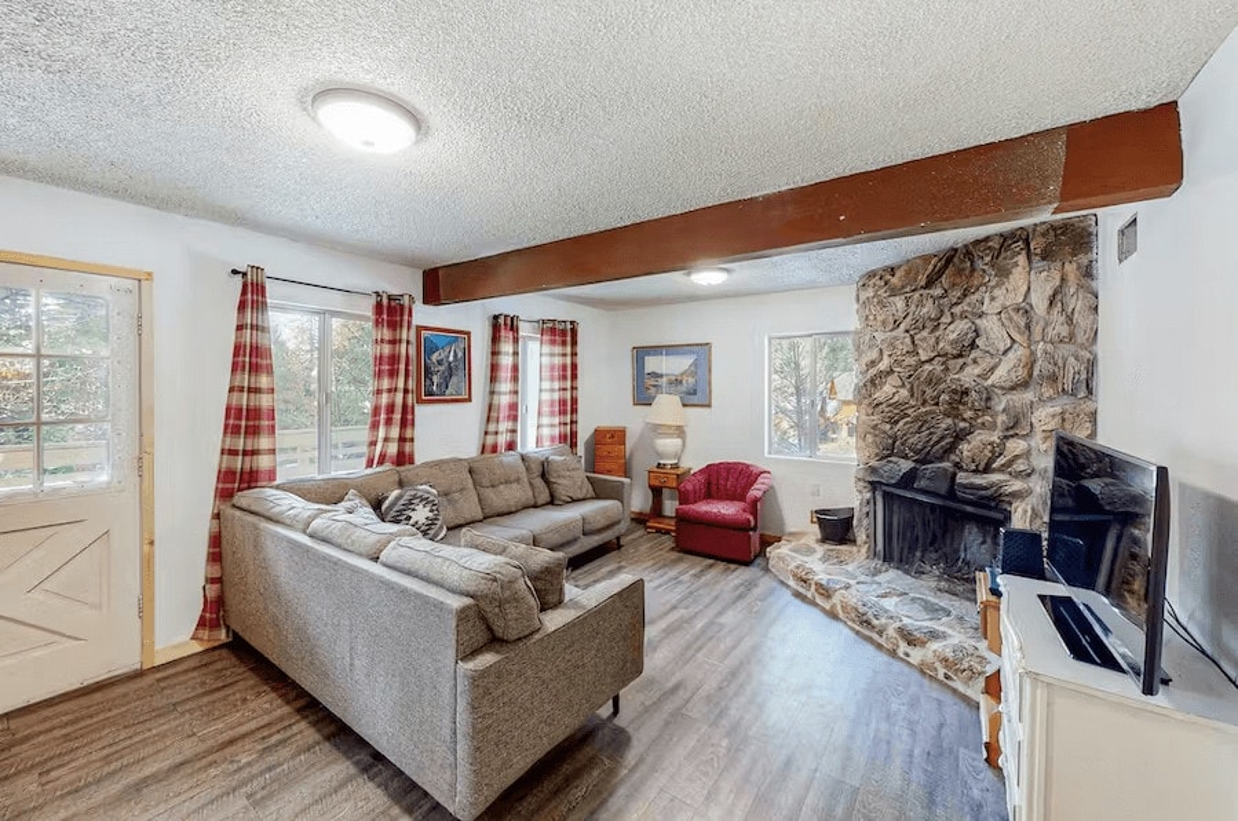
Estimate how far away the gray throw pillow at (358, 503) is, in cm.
294.6
